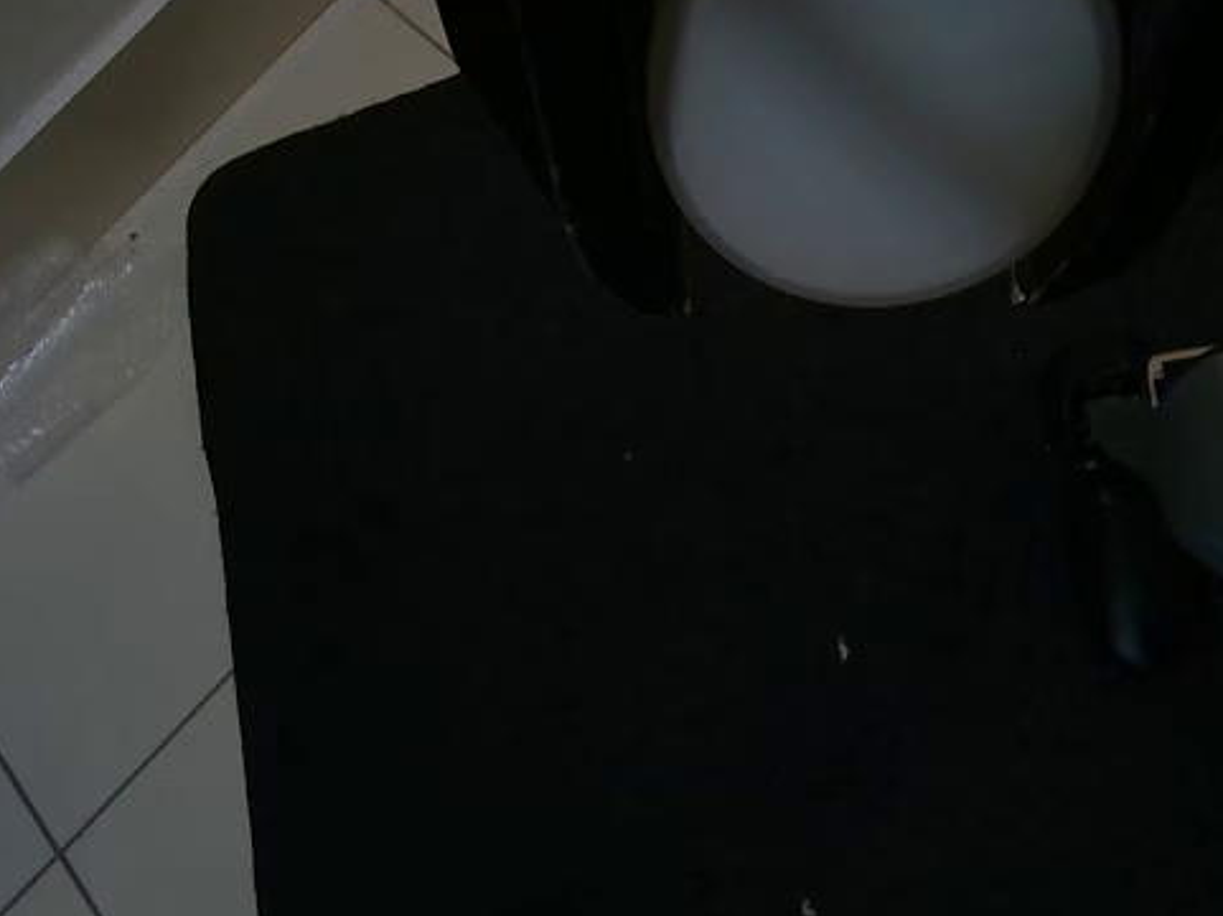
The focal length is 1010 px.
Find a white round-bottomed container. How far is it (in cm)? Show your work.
Location: (886, 54)
Opposite edges: (654, 47), (1117, 47)
Apparent size = 1117 - 654 = 463 px
Physical size ~ 3.5 cm
Depth = focal length * physical size / apparent size = 1010 * 3.5 / 463 = 7.6 cm
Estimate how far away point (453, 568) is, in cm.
59.0
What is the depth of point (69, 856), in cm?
62.0
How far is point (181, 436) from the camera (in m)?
0.669
